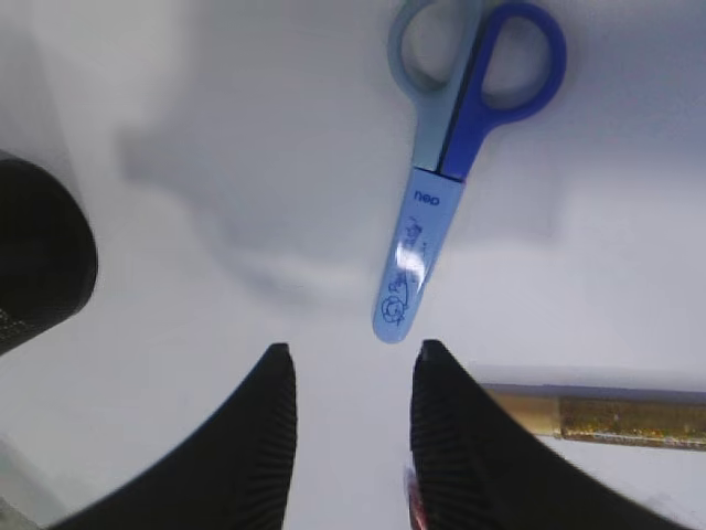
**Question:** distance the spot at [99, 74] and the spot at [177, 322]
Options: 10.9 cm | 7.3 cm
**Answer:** 10.9 cm

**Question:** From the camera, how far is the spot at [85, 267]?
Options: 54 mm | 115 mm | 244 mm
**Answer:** 244 mm

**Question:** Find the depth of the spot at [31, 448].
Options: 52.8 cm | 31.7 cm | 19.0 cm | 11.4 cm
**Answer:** 31.7 cm

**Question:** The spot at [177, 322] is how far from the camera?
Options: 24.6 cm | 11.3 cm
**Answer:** 24.6 cm

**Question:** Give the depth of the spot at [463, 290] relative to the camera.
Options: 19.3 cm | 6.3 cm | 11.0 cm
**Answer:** 19.3 cm

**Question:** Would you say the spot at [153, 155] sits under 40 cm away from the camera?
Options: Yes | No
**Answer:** Yes

